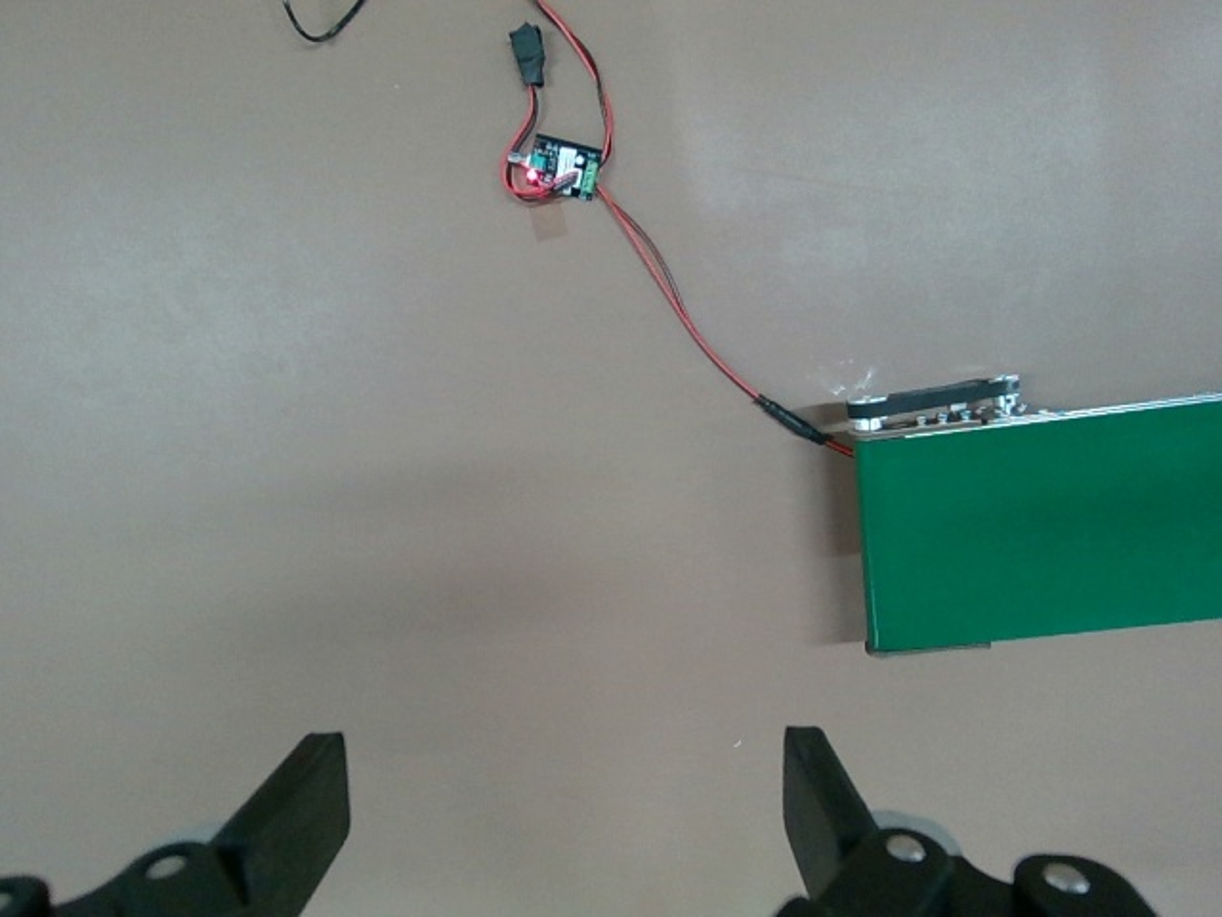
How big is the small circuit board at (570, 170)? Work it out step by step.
Real size ≈ 4.9 cm
Edge pixels: (530, 159), (596, 177)
Size in pixels = √((596 − 530)² + (177 − 159)²) = 68 px
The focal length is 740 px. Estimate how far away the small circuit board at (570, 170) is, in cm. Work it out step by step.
Depth = focal length × real size / size in pixels = 740 × 4.9 / 68 = 53.3 cm
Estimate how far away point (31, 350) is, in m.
0.578
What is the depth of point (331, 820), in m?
0.142
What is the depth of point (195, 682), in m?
0.623
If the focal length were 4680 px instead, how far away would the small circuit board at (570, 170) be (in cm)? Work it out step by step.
Depth = focal length × real size / size in pixels = 4680 × 4.9 / 68 = 337.2 cm
